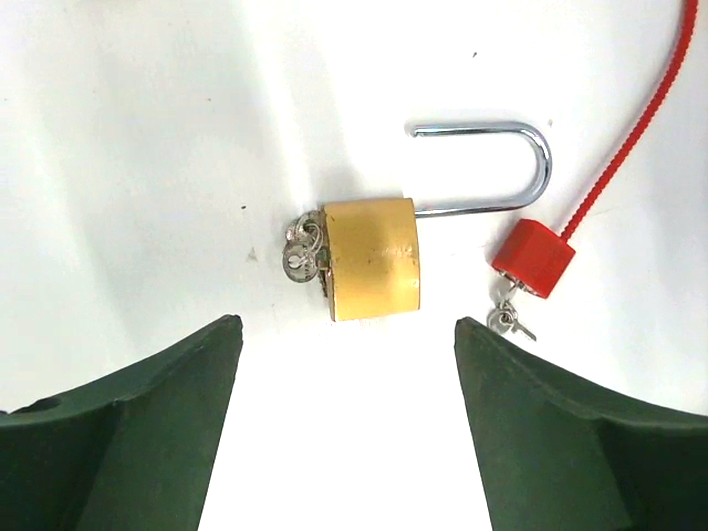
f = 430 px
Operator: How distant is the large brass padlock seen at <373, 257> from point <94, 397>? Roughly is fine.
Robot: 143 mm.
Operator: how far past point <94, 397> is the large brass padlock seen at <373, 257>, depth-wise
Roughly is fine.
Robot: 128 mm.
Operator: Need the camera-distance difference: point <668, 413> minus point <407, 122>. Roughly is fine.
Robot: -145 mm.
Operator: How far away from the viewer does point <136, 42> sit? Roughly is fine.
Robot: 189 mm.
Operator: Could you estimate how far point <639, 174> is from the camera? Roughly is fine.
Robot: 245 mm.
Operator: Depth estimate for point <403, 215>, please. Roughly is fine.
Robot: 210 mm.
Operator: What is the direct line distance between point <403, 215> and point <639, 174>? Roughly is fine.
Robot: 148 mm.
